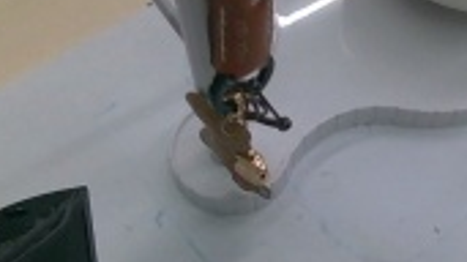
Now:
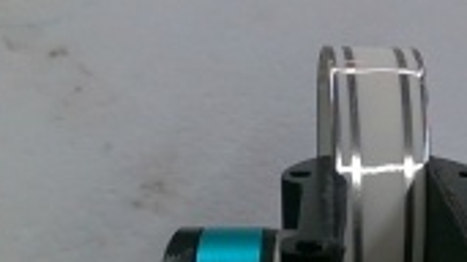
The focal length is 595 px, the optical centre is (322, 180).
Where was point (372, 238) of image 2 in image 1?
out of view
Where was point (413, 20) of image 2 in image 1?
out of view
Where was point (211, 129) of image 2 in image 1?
out of view
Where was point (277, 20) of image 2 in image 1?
out of view
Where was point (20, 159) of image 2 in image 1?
out of view
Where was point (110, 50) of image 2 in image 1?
out of view
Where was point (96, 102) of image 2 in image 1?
out of view
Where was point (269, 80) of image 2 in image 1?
out of view
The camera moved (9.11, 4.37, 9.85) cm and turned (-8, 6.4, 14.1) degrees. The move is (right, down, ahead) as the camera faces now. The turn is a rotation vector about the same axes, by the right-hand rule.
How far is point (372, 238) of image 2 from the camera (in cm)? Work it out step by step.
Match in image 1: out of view, so can't triangulate
Estimated depth: about 9.3 cm
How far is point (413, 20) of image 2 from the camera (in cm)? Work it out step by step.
Match in image 1: out of view, so can't triangulate
Estimated depth: about 19.2 cm
